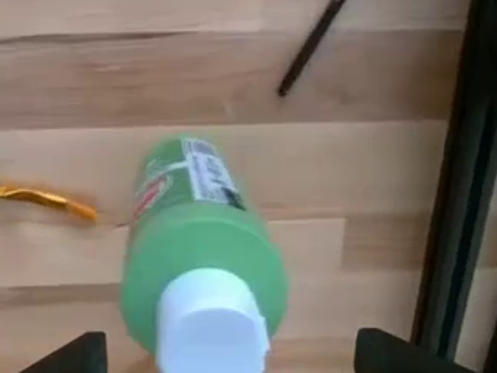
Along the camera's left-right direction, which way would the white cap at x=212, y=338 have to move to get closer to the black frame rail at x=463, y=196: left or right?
right

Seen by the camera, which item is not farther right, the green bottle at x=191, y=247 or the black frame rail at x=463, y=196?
the green bottle

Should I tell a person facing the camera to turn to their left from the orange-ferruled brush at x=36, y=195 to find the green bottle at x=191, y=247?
yes

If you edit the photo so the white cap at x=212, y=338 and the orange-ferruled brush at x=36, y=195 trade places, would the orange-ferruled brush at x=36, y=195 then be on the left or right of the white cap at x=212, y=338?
right

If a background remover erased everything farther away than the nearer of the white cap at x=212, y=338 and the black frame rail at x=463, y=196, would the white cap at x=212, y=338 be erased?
no

